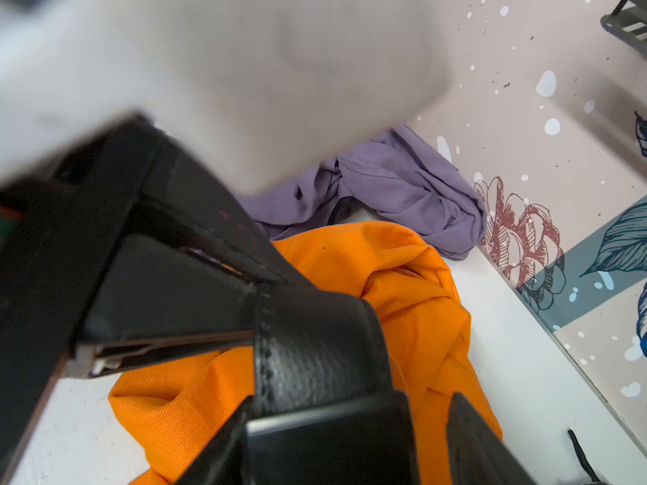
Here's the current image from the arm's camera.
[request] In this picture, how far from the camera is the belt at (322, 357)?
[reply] about 7.9 centimeters
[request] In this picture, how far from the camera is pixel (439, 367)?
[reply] about 29.8 centimeters
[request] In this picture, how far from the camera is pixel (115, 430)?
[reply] about 27.4 centimeters
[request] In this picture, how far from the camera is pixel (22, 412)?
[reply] about 5.5 centimeters
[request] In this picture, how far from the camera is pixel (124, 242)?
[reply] about 7.1 centimeters
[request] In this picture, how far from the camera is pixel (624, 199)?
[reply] about 38.2 centimeters
